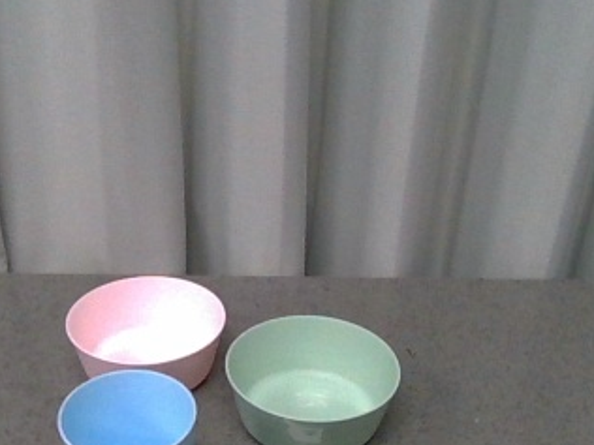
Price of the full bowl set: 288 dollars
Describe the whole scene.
Three empty bowls, one pink, one blue and one green, sit on the left and middle of a grey-brown surface. Pale grey curtains hang behind them, and the right side of the surface is mostly clear.
Distance of the green bowl @ (311, 385) relative to the pink bowl @ (145, 327)?
147 millimeters
Which one is more distant from the lens: the pink bowl @ (145, 327) or point (591, 213)?
point (591, 213)
which one is more distant point (534, 312) or the green bowl @ (311, 385)
point (534, 312)
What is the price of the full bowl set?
The full bowl set costs 288 dollars.
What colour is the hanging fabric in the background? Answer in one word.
Grey
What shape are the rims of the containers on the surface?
The rims are round.
Estimate the camera's range to point (579, 122).
671 millimeters
